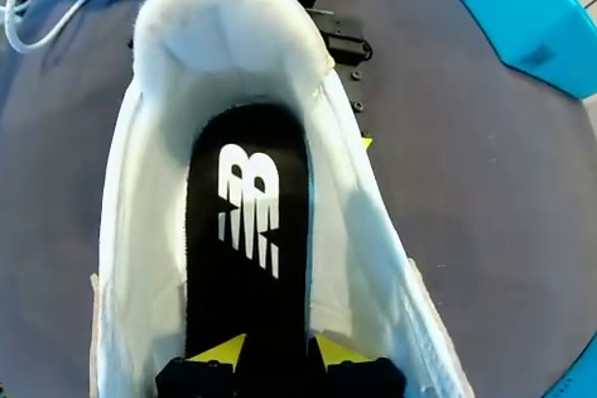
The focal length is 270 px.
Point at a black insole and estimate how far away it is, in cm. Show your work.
Pixel: (248, 174)
Endpoints: (188, 296), (306, 296)
Size in the image = 306 - 188 = 118 px
Actual size ≈ 5.5 cm
Distance from the camera = focal length × actual size / size in the image = 270 × 5.5 / 118 = 12.6 cm
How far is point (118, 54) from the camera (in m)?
0.15
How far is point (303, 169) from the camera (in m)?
0.12
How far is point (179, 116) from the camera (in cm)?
9.2
